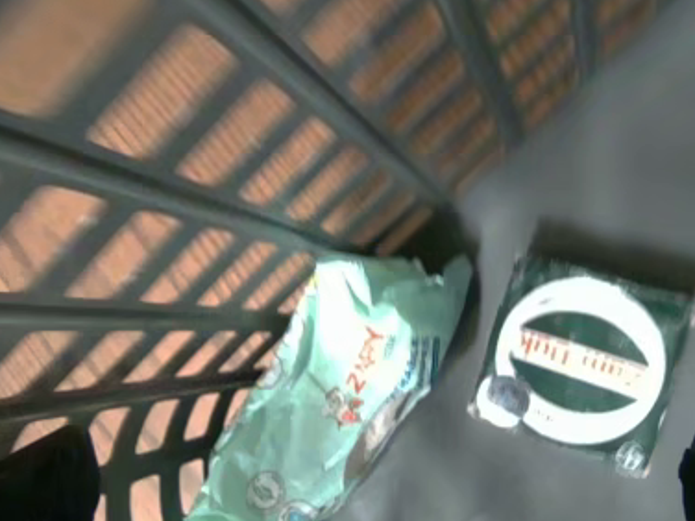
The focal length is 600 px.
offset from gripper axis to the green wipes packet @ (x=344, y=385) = 13 mm to the left, 60 mm down.
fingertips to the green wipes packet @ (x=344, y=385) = 113 mm.
